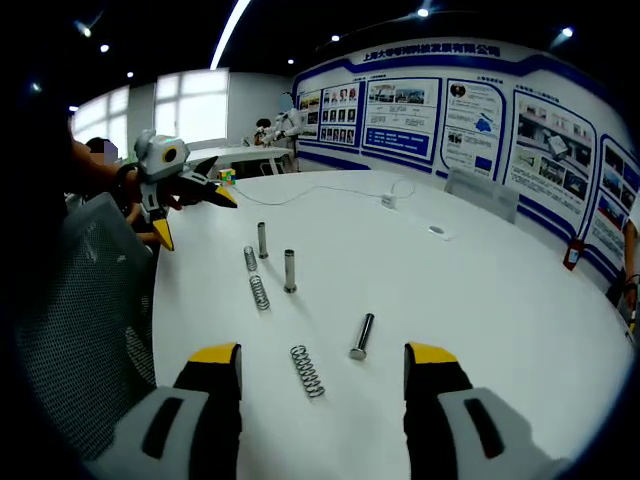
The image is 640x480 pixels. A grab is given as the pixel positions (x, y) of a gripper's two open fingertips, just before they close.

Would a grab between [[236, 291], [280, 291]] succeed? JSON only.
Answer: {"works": false, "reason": "blocked"}

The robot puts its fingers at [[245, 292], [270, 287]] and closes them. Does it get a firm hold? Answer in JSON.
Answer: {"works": true}

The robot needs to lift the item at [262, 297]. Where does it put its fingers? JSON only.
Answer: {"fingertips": [[247, 275], [275, 315]]}

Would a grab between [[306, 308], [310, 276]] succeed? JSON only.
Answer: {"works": false, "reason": "misses"}

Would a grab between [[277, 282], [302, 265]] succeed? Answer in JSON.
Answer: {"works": true}

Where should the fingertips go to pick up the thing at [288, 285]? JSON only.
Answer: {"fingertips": [[274, 282], [304, 265]]}

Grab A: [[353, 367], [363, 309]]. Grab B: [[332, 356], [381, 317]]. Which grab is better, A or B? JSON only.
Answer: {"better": "A", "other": "slips"}

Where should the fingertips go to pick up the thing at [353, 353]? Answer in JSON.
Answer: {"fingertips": [[347, 332], [378, 340]]}

